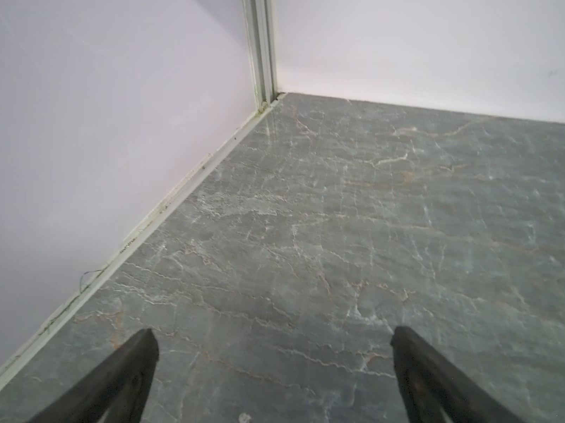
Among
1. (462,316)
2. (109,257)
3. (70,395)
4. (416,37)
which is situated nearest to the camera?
(70,395)

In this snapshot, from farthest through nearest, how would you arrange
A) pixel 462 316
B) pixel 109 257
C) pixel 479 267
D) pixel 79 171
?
pixel 109 257 → pixel 79 171 → pixel 479 267 → pixel 462 316

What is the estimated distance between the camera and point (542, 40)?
0.293m

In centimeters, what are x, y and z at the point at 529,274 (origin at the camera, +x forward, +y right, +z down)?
(19.1, 18.5, 4.4)

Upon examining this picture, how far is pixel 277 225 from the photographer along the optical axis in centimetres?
23.8

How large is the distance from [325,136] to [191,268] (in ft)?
0.777

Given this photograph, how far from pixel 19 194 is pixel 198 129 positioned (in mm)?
216

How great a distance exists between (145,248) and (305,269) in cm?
15.9

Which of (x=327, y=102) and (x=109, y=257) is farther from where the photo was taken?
(x=327, y=102)

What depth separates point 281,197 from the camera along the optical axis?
0.864ft

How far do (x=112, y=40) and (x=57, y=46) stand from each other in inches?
1.96

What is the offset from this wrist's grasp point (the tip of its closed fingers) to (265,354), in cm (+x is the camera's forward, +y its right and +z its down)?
(7.1, -0.6, 4.3)

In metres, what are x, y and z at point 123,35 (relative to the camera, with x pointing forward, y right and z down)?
(0.232, -0.164, -0.169)

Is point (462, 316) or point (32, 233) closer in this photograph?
point (462, 316)

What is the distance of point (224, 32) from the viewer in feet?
1.146

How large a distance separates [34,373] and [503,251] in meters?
0.371

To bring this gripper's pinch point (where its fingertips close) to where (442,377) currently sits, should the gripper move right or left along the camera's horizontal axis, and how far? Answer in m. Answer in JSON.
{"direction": "right", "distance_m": 0.052}

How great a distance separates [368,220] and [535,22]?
30.0cm

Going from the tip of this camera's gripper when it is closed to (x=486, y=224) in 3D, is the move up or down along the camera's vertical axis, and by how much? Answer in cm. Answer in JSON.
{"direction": "up", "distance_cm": 3.9}

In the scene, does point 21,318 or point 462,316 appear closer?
point 462,316

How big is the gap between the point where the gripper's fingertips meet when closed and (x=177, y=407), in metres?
0.105

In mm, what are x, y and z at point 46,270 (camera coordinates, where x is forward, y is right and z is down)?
(223, -234, 55)

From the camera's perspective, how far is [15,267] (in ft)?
0.660

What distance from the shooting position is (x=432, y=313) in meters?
0.177

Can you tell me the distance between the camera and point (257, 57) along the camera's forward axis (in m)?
0.417

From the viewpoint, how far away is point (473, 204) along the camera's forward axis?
23.9 cm

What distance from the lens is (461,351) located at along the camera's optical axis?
0.161m
